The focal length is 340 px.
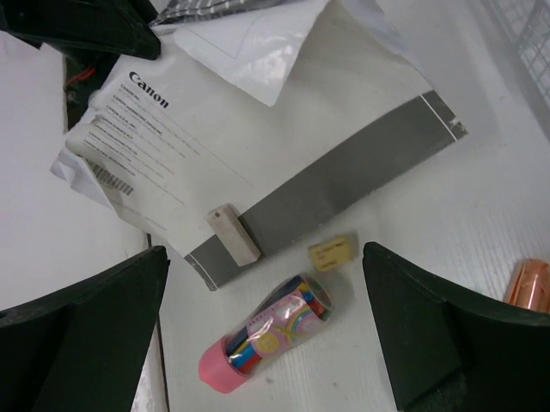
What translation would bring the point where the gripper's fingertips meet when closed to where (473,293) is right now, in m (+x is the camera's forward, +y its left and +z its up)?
(-0.059, -0.058, -0.003)

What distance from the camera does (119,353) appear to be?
0.342ft

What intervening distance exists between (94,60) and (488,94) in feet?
1.517

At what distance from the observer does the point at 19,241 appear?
0.473 m

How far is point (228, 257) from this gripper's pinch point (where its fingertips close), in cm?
16.0

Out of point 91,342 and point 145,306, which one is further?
point 145,306

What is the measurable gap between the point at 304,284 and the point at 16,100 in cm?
55.9

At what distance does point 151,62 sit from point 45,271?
366 millimetres

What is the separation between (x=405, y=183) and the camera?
0.950ft

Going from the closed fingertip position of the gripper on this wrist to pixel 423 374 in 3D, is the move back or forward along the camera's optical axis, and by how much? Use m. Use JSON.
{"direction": "back", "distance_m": 0.059}

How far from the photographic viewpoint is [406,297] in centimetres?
10.1

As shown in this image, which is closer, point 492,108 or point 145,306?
point 145,306

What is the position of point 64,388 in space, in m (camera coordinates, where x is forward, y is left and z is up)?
(0.078, 0.049, -0.042)

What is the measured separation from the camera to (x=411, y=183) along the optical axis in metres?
0.288

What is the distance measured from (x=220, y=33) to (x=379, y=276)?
0.149 meters

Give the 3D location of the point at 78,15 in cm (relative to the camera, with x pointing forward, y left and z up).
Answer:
(19.1, 11.3, 11.0)

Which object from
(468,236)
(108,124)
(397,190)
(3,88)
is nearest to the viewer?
(108,124)

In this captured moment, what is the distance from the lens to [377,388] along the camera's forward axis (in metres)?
0.271

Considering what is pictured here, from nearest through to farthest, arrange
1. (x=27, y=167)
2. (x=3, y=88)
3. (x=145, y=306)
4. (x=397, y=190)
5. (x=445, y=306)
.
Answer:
(x=445, y=306) < (x=145, y=306) < (x=397, y=190) < (x=27, y=167) < (x=3, y=88)

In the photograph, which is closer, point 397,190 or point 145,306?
point 145,306

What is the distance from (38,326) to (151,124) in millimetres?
190

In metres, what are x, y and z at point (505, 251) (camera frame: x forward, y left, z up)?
(0.254, -0.173, -0.032)

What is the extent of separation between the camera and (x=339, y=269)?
298 millimetres

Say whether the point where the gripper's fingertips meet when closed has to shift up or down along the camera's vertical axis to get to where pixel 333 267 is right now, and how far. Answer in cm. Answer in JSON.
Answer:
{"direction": "down", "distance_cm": 3.2}

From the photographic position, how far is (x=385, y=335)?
12.1 centimetres

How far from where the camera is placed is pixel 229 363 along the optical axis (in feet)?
0.927

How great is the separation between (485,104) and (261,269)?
241mm
